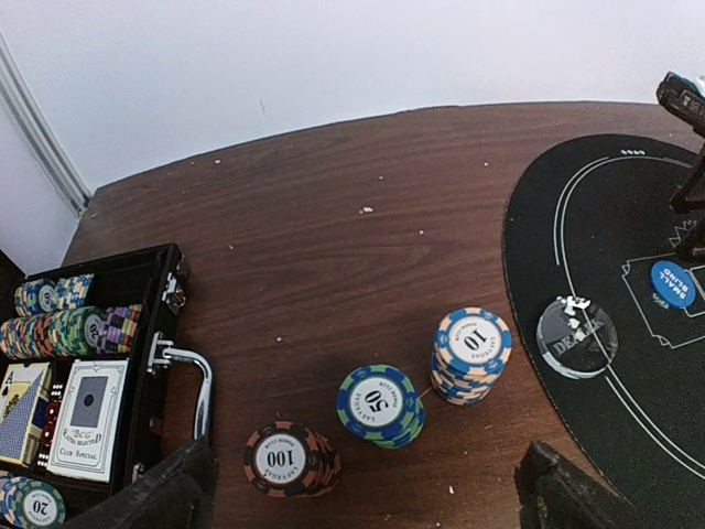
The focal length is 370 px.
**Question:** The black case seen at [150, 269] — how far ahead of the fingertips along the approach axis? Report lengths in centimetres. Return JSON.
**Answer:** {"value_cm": 19.5}

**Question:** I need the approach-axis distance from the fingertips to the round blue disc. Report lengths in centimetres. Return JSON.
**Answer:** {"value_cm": 15.7}

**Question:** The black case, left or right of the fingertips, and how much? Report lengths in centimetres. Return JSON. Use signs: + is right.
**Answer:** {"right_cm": -18.4}

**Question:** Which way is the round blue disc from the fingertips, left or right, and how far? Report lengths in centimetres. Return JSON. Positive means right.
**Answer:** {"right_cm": 26.2}

